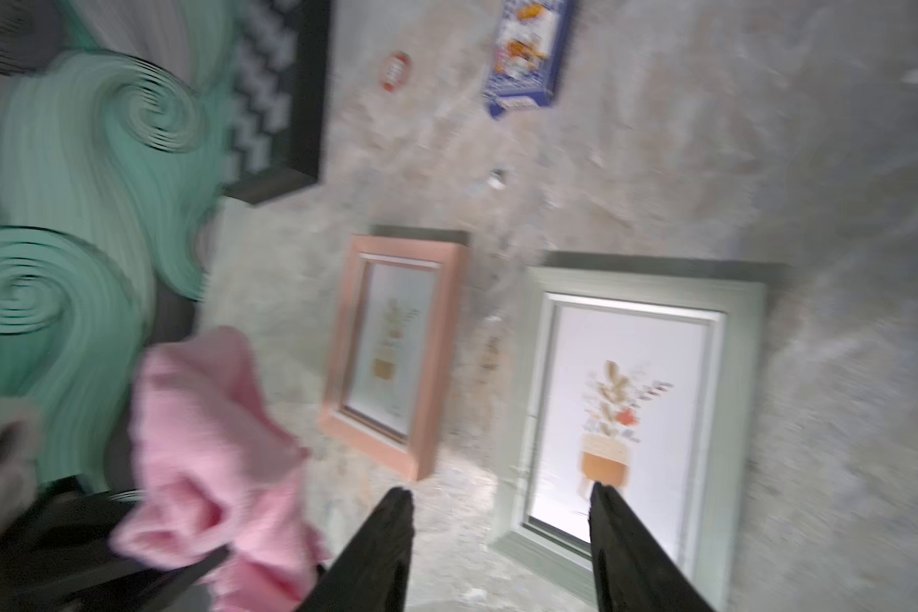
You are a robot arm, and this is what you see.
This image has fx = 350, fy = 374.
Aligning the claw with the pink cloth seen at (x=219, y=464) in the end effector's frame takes 13.1 centimeters left and 4.9 centimeters down.
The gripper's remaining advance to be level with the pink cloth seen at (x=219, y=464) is 5.6 centimeters.
